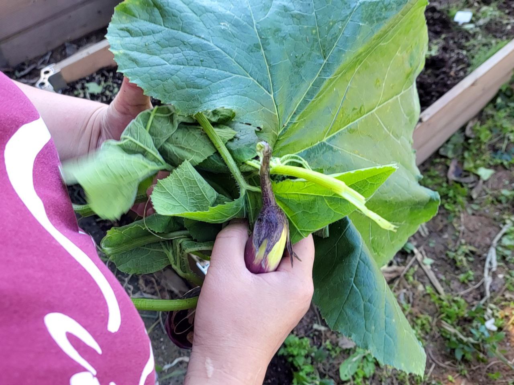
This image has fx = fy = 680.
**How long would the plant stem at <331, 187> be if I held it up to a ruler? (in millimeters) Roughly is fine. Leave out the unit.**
160

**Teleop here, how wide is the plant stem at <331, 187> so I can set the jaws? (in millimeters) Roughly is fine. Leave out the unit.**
12

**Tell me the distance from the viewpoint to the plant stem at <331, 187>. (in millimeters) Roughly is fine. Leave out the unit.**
669

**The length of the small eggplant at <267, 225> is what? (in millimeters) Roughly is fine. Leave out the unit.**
143

